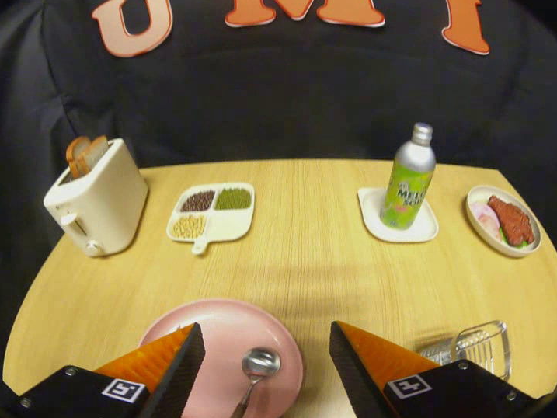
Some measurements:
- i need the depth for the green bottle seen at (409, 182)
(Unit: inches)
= 12.9
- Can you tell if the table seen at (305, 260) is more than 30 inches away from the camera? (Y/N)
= N
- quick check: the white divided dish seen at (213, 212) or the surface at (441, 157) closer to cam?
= white divided dish seen at (213, 212)
